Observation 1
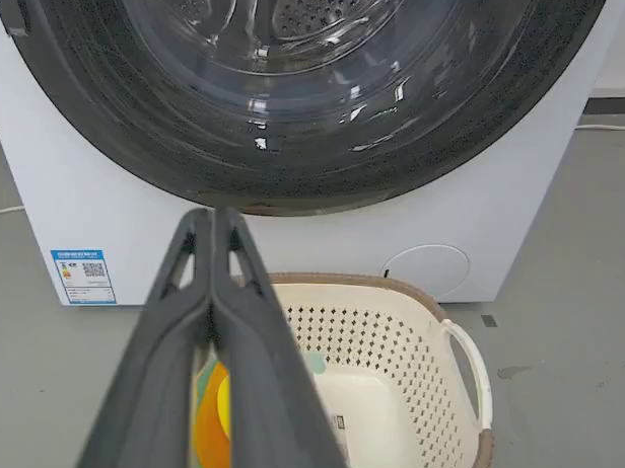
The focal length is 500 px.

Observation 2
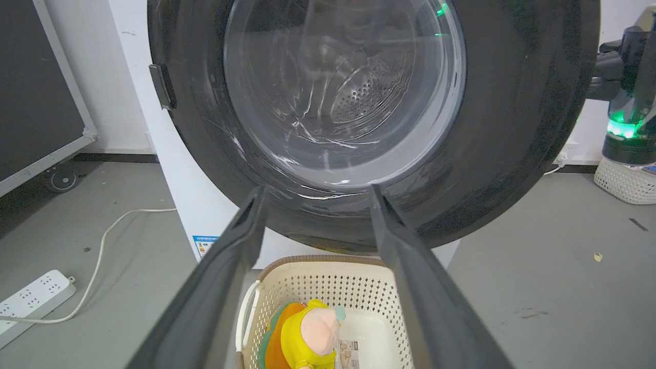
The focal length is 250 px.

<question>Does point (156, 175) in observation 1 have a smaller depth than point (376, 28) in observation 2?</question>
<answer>no</answer>
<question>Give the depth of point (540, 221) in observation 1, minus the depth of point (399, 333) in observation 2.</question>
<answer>0.437 m</answer>
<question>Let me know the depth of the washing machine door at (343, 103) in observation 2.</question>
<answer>0.418 m</answer>
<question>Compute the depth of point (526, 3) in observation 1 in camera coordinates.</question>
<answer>0.412 m</answer>
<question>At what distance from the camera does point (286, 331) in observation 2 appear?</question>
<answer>0.416 m</answer>
